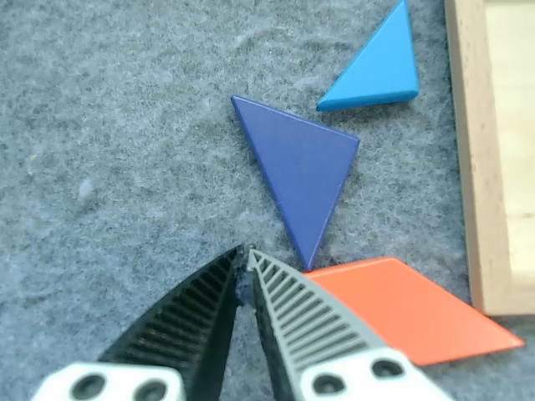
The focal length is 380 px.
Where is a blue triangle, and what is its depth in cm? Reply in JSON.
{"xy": [305, 156], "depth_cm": 12.6}
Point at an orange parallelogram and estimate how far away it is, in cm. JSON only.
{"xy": [422, 321], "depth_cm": 11.9}
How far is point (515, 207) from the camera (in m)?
0.125
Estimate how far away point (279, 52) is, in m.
0.139
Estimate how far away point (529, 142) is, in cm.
12.7
